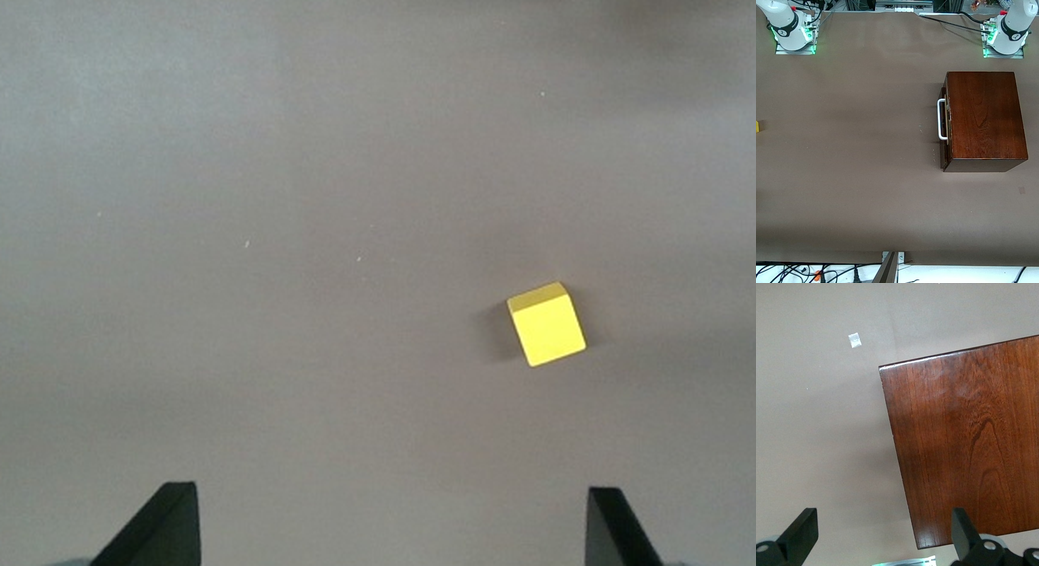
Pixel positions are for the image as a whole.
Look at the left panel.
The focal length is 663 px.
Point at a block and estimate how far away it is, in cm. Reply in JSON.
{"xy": [545, 325], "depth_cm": 54.2}
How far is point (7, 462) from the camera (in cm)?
61.8
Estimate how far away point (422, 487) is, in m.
0.62
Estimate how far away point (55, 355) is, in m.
0.60
